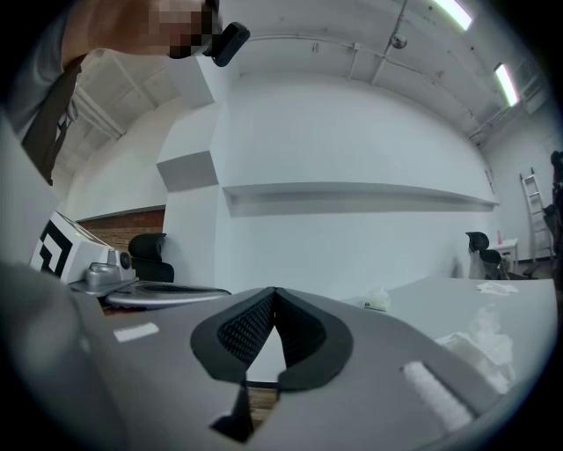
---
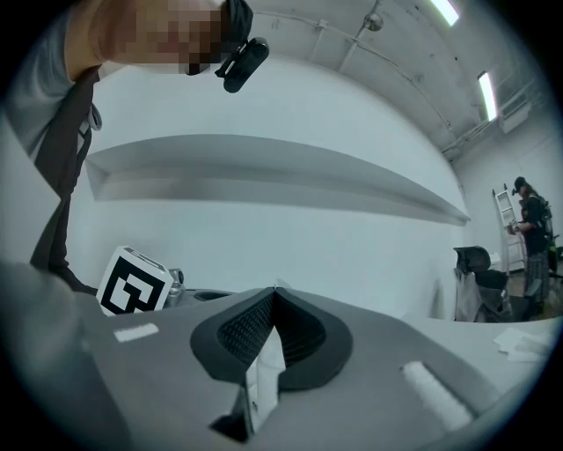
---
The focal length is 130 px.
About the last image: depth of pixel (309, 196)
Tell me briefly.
About 52.9cm.

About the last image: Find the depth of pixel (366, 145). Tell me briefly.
Approximately 48.4cm.

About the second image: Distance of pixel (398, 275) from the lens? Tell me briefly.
The depth is 56.0cm.

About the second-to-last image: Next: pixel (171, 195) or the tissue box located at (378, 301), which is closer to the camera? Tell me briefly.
The tissue box located at (378, 301) is closer to the camera.

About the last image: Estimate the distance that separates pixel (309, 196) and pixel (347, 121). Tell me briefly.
Estimated: 42.6cm.

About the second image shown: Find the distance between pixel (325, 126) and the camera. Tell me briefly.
Around 44.6cm.

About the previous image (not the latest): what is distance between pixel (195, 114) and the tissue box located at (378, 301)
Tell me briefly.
It's about 163.2cm.

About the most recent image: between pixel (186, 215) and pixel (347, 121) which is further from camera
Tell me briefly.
It's pixel (347, 121).

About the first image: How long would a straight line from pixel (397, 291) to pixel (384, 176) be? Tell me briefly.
approx 83.1cm

